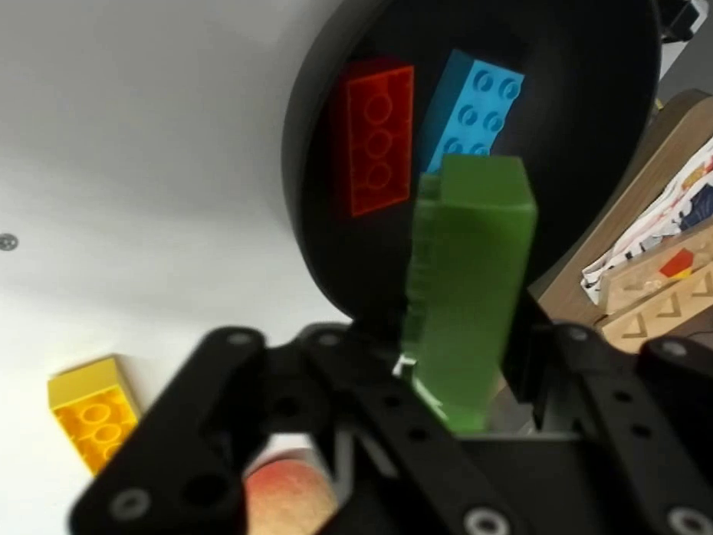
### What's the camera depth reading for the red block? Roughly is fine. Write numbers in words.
twenty-four centimetres

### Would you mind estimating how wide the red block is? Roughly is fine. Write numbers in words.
three centimetres

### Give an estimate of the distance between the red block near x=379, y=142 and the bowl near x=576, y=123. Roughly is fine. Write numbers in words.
nine centimetres

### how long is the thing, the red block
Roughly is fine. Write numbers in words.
six centimetres

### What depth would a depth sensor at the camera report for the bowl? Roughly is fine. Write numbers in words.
twenty-six centimetres

